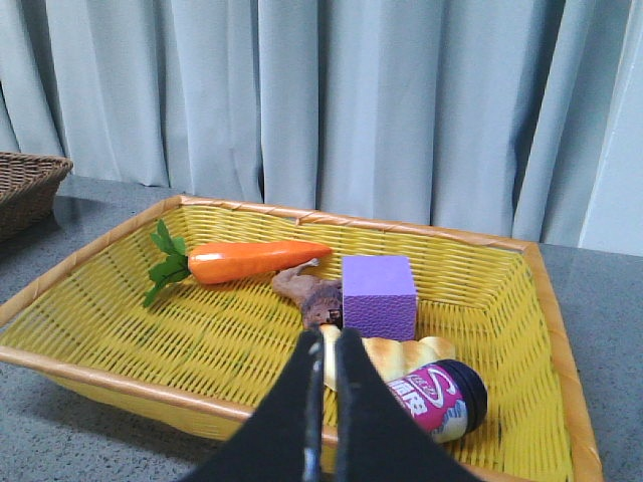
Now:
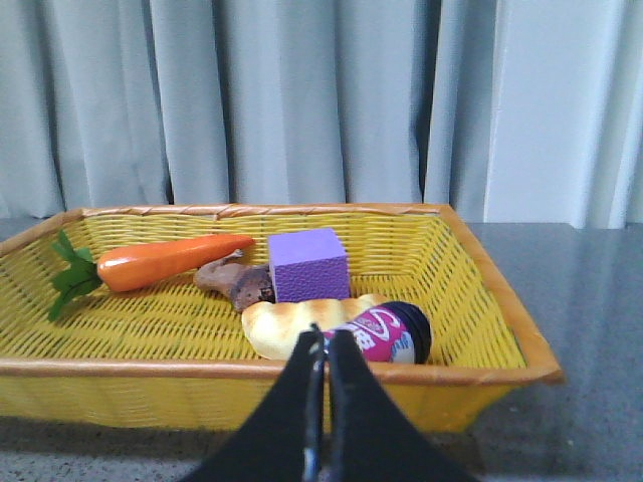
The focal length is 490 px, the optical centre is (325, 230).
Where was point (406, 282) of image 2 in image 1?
[477, 318]
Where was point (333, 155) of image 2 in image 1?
[423, 159]
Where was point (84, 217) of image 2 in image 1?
[182, 205]
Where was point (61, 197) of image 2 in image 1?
[166, 169]
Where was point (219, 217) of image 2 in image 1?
[301, 222]
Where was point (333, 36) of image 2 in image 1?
[439, 38]
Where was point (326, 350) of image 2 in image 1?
on the gripper
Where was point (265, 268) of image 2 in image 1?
[338, 285]
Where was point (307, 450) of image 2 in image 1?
on the gripper
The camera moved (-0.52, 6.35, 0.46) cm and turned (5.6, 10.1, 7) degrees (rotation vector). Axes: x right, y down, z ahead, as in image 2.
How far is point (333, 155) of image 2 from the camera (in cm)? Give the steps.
Same point in image 1: (423, 159)
Lens distortion: small
Without the rotation = (423, 159) rotated by (-5.6, -10.1, -7) degrees = (329, 202)
Parallax in y = 202 - 155 = 47 px
Pixels from centre = 202 - 230 = -28 px
Depth = (focal length × move down - pixels from centre × move ahead) / parallax = (490 × 6.35 - (-28) × 0.46) / 47 = (3111.5 - (-12.88)) / 47 = 3124.38 / 47 = 66.5 cm
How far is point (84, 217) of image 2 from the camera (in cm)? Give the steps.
Same point in image 1: (182, 205)
Lens distortion: small
Without the rotation = (182, 205) rotated by (-5.6, -10.1, -7) degrees = (83, 277)
Parallax in y = 277 - 217 = 60 px
Pixels from centre = 277 - 230 = 47 px
Depth = (focal length × move down - pixels from centre × move ahead) / parallax = (490 × 6.35 - 47 × 0.46) / 60 = (3111.5 - 21.62) / 60 = 3089.88 / 60 = 51.5 cm
